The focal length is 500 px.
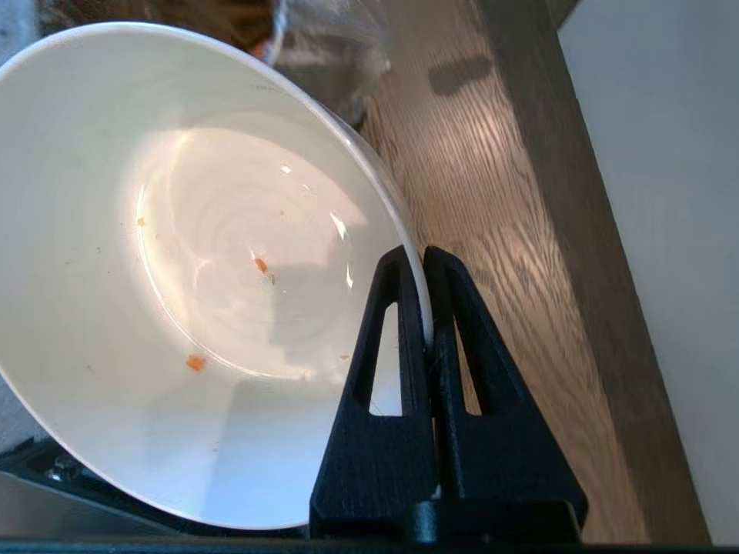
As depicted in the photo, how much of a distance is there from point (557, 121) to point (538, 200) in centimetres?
10.1

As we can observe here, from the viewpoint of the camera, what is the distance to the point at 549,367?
0.653m

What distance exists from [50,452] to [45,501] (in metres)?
0.063

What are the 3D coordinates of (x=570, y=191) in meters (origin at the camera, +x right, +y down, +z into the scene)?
(0.257, -0.109, 0.630)

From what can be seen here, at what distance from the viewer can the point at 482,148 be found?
64.2 cm

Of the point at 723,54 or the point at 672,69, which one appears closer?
the point at 723,54

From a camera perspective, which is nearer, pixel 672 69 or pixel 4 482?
pixel 672 69

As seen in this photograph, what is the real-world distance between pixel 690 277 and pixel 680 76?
0.511ft

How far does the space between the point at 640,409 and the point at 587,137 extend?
1.178 ft

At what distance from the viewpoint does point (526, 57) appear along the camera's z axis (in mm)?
622

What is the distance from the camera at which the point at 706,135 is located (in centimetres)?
28.9

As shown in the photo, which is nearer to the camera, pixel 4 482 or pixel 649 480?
pixel 4 482

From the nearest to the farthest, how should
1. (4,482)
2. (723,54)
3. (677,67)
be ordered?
(723,54), (677,67), (4,482)

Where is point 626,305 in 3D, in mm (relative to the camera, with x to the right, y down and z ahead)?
(331, 37, 630)

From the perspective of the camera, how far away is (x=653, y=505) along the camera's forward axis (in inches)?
25.48

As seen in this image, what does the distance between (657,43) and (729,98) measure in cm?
7.6

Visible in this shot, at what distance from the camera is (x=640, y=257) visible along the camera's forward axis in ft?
1.534

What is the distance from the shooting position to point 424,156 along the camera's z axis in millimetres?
654

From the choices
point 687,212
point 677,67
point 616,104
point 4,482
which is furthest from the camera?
point 4,482

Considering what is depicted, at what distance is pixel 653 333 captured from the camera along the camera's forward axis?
0.508 meters

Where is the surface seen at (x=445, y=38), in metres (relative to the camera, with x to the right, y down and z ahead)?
(0.097, -0.306, 0.636)

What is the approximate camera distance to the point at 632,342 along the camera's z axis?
0.633 m

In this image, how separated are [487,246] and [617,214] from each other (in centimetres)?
18.7
